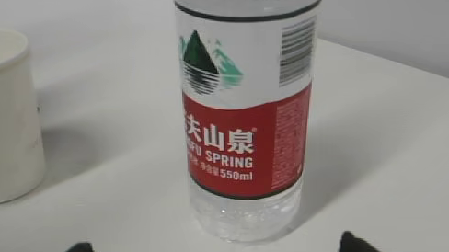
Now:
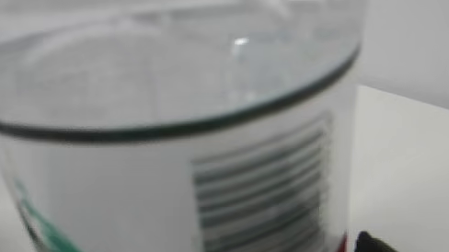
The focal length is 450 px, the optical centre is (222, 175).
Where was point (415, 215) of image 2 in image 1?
[364, 122]
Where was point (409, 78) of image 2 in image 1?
[369, 41]
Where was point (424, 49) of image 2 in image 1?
[380, 19]
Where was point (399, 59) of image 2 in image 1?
[363, 26]
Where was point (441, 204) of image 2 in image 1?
[380, 116]
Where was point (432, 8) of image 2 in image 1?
out of view
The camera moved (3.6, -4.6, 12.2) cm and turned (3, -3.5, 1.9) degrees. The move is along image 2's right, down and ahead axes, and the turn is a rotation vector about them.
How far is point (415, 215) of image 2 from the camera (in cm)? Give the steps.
Same point in image 1: (364, 122)
Lens distortion: small
With the camera's turn undone = (364, 122) rotated by (-3, 3.5, -1.9) degrees = (393, 140)
Shift in y = 140 - 215 = -75 px
Pixels from centre = 140 - 175 = -35 px
Depth = (focal length * move down - pixels from centre * move ahead) / shift = (450 * (-4.6) - (-35) * 12.2) / (-75) = (-2070 - (-427)) / (-75) = -1643 / (-75) = 21.9 cm
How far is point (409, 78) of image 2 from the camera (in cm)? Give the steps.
Same point in image 1: (369, 41)
Lens distortion: small
With the camera's turn undone = (369, 41) rotated by (-3, 3.5, -1.9) degrees = (393, 58)
Shift in y = 58 - 78 = -20 px
Pixels from centre = 58 - 175 = -117 px
Depth = (focal length * move down - pixels from centre * move ahead) / shift = (450 * (-4.6) - (-117) * 12.2) / (-20) = (-2070 - (-1427.4)) / (-20) = -642.6 / (-20) = 32.1 cm
